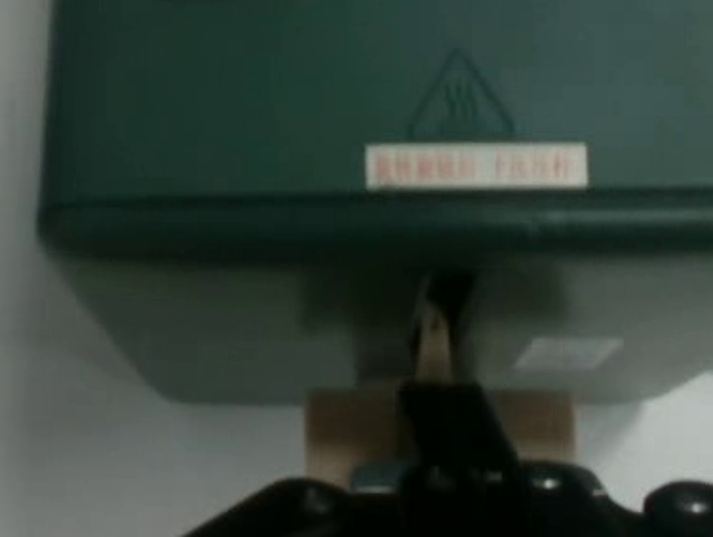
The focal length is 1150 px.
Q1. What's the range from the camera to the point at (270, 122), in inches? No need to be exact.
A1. From where the picture was taken, the point at (270, 122) is about 7 in away.

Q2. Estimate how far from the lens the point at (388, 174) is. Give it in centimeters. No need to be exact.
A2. The z-distance from the camera to the point at (388, 174) is 16 cm.

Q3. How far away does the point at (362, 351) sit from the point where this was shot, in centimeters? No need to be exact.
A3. Looking through the camera, the point at (362, 351) is about 23 cm away.

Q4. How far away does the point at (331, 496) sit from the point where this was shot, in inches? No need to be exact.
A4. The point at (331, 496) has a depth from the camera of 5 in.

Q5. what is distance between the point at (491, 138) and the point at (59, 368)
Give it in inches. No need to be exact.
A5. As the crow flies, the point at (491, 138) to the point at (59, 368) is 7 in.

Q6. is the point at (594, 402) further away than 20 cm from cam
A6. Yes

